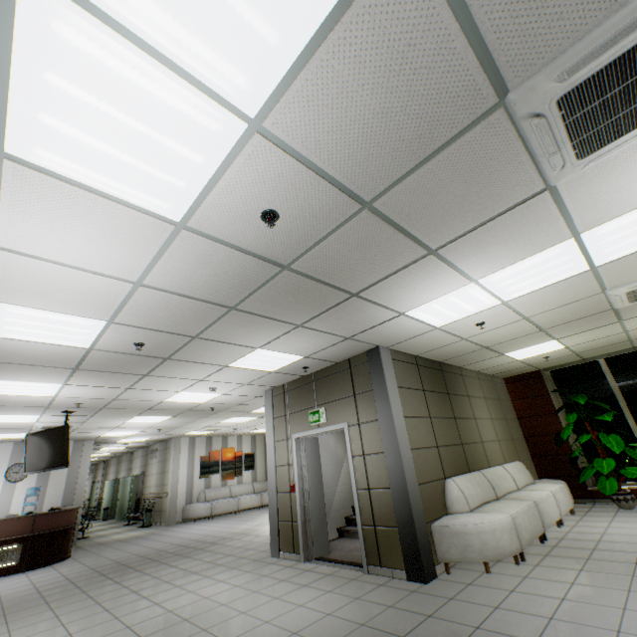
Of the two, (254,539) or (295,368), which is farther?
(254,539)

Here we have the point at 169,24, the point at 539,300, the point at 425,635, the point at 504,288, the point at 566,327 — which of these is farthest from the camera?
the point at 566,327

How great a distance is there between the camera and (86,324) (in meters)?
3.66

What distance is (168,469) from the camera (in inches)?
539

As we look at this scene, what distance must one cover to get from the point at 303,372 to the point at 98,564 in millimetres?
6672

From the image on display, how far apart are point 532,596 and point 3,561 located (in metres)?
10.6

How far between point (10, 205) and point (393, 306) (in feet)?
11.9

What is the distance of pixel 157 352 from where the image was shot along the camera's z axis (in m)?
4.68

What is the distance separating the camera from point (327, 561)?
5547mm

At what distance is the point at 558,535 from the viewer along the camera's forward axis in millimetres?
5457

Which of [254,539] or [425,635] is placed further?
[254,539]

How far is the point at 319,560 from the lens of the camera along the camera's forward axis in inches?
223

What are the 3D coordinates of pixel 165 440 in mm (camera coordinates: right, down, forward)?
(-7004, 5590, 14602)

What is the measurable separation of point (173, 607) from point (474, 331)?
6.01 metres

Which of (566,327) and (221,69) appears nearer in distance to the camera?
(221,69)

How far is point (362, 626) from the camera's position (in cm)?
327

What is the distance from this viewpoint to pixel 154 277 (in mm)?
2961

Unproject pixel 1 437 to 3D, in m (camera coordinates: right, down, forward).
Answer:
(-9.43, 3.54, 9.48)

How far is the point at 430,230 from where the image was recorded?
9.10 feet

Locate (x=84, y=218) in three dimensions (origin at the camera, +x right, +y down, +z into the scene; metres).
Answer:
(-1.64, -0.70, 2.23)

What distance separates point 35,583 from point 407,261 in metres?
9.38

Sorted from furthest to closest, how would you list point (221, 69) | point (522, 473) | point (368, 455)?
point (522, 473) → point (368, 455) → point (221, 69)

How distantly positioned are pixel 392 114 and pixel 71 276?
290cm
